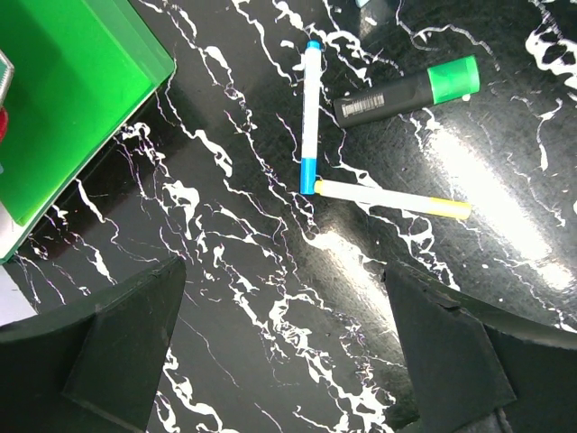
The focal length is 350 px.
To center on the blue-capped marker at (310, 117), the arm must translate right.
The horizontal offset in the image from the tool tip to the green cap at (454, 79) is 0.12 m to the right.
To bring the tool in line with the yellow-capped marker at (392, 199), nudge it right.
